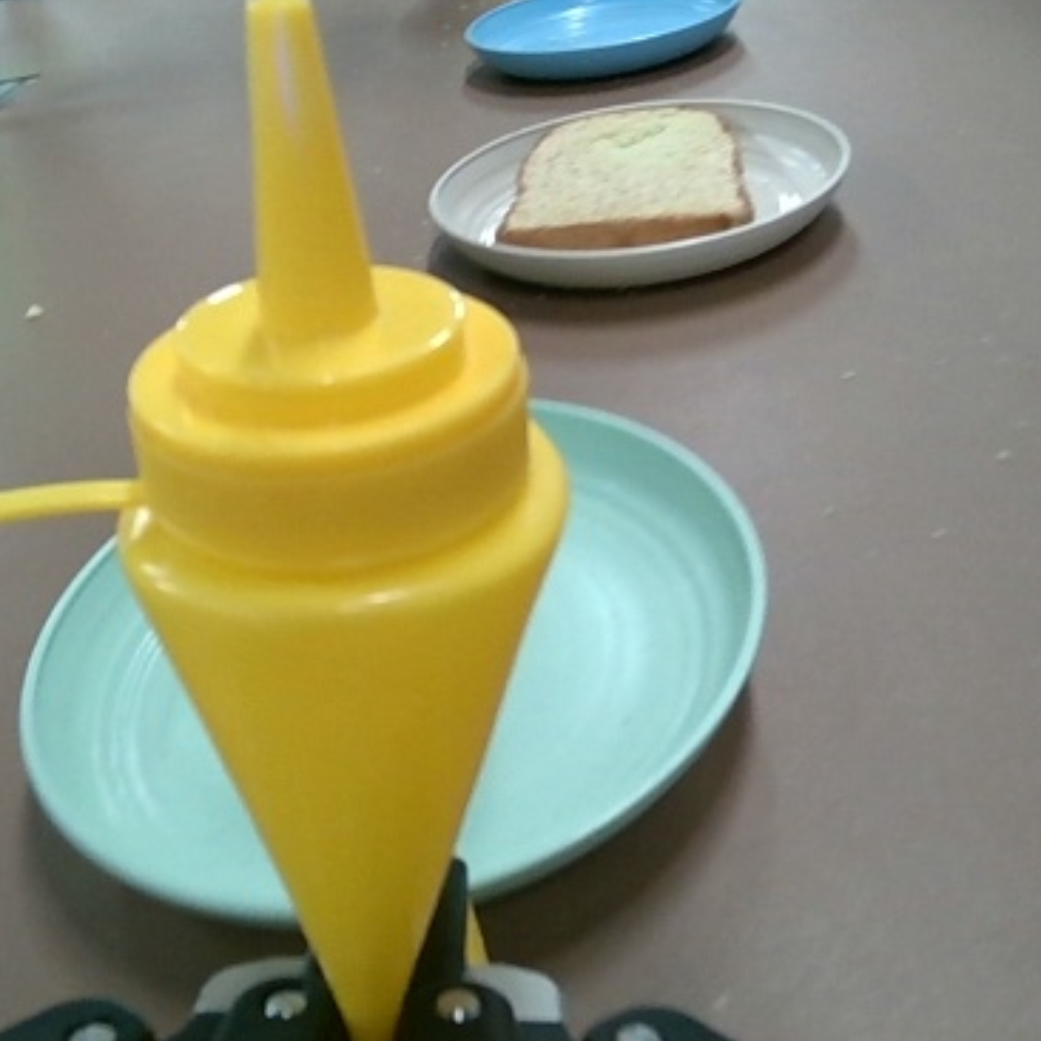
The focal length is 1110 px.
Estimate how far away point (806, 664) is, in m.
0.288
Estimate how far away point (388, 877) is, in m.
0.112
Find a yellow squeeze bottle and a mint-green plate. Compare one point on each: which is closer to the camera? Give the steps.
Yellow squeeze bottle: at (342, 521), depth: about 9.4 cm
Mint-green plate: at (638, 647), depth: about 29.6 cm
Compare the depths: 9.4 < 29.6
Answer: yellow squeeze bottle
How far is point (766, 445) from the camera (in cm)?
37.2
